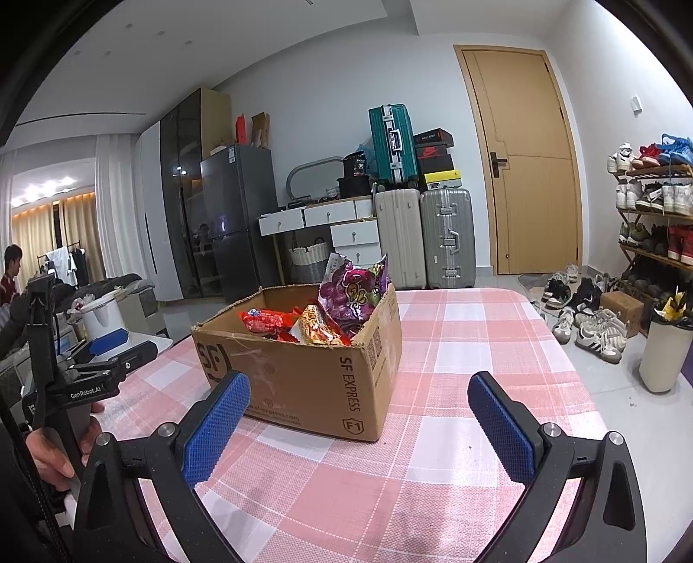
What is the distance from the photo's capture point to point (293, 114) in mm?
2265

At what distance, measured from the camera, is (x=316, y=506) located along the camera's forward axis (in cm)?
16.1

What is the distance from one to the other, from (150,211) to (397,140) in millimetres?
3275

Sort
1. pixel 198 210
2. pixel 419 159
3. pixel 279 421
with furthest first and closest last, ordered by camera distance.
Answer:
pixel 198 210, pixel 419 159, pixel 279 421

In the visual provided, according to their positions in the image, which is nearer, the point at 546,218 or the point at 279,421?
the point at 279,421

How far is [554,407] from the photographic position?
0.21 m

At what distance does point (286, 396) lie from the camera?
230 mm

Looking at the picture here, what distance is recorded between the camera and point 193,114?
203.6 cm

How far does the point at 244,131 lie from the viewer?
227.4 centimetres

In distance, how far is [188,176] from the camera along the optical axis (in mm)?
2360

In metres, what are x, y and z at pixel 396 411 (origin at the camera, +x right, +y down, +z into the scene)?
(0.041, 0.117, 0.261)

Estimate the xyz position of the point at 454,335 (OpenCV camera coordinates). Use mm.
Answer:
(151, 54, 397)

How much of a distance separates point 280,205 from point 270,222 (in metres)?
0.59

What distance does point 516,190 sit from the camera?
206.7 centimetres

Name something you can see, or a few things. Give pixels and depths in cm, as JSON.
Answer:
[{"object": "orange-yellow packet", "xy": [318, 331], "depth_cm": 25.6}, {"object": "purple bag", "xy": [353, 292], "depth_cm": 30.0}, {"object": "red packet", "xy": [264, 321], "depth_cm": 31.3}]

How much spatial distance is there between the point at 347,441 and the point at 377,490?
6.4cm

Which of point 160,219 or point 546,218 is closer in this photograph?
point 546,218

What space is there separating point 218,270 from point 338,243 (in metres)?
1.43
